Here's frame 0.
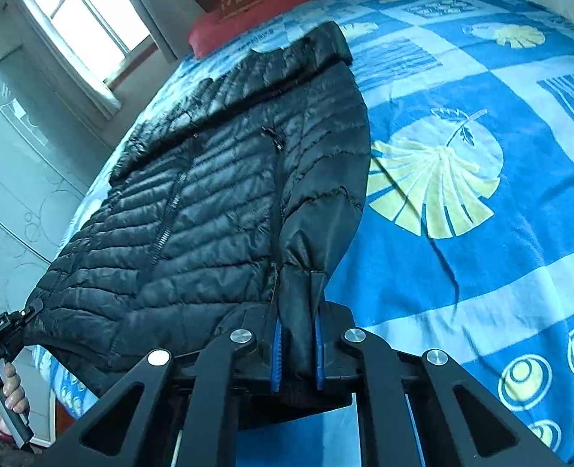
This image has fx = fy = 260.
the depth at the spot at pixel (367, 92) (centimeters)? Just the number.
26.9

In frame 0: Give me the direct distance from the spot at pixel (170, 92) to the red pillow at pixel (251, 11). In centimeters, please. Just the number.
65.1

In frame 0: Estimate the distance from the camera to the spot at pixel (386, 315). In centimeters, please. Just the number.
14.3

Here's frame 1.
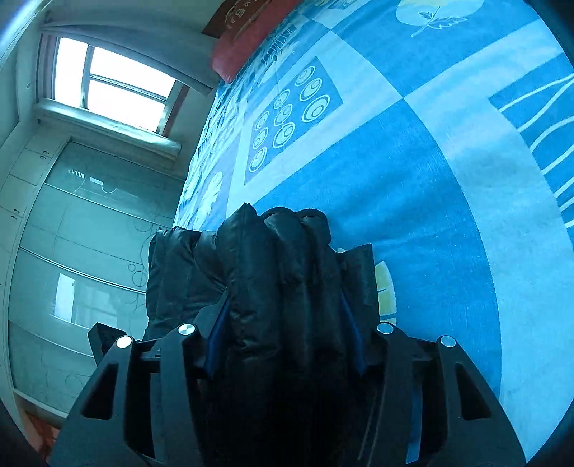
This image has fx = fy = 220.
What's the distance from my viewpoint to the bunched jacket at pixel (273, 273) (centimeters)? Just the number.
9.8

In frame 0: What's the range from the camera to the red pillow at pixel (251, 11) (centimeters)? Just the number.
105.2

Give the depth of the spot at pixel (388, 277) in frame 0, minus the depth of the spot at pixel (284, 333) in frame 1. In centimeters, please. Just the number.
6.6

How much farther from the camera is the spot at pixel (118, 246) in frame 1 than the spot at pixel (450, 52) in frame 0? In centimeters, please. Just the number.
140.5

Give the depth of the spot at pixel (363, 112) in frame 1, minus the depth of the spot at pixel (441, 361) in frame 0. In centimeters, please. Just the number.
7.3

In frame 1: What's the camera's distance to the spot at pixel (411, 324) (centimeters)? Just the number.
7.9

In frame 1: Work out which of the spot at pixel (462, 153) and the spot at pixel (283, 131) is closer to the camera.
spot at pixel (462, 153)

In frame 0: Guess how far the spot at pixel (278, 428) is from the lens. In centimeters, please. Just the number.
12.8

